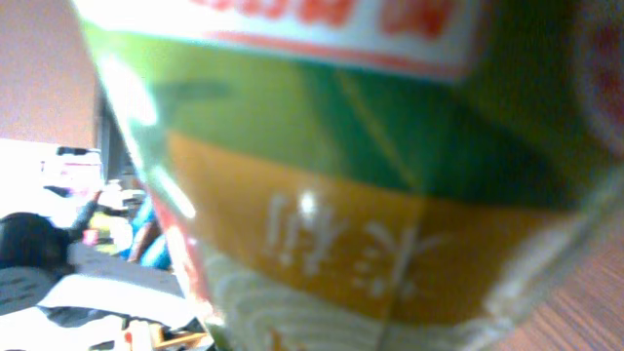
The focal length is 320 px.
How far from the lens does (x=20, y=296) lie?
1.100 ft

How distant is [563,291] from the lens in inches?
9.80

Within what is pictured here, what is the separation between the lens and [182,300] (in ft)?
1.569

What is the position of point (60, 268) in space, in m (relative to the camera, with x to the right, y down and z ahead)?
(-0.276, 0.105, 0.348)

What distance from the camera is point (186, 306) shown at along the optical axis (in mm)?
486

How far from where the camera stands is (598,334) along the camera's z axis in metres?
0.232

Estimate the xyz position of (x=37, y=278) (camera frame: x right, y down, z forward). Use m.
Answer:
(-0.289, 0.111, 0.333)

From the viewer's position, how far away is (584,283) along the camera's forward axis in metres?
0.239

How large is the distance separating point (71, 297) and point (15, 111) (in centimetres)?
59.2

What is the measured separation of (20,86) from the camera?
0.708 meters

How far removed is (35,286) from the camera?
337 millimetres

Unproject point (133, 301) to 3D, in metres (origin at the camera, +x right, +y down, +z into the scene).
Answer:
(-0.243, 0.176, 0.433)

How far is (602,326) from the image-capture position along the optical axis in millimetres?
230
